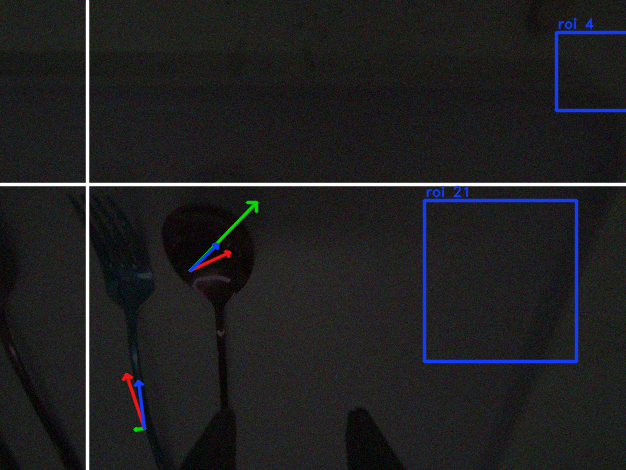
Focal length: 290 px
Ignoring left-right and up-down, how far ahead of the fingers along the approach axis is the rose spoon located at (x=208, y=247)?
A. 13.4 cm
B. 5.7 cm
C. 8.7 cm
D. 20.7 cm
B. 5.7 cm
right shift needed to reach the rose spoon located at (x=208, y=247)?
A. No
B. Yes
A. No
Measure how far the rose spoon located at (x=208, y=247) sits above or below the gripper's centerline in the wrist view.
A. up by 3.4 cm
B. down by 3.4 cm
A. up by 3.4 cm
